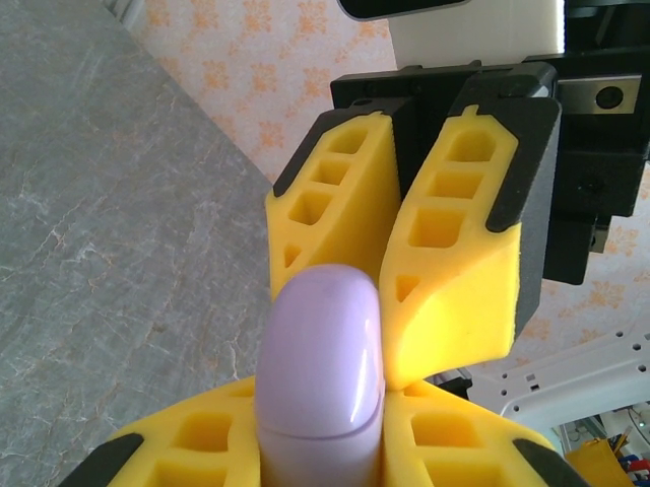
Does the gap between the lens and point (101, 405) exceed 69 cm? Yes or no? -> no
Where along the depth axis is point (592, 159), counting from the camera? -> approx. 11.0 cm
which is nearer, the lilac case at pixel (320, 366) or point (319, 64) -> the lilac case at pixel (320, 366)
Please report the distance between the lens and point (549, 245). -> approx. 12.5 cm
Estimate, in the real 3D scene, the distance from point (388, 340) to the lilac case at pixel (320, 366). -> approx. 2.0 cm
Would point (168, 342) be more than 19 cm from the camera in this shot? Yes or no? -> yes
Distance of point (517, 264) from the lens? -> approx. 7.8 cm
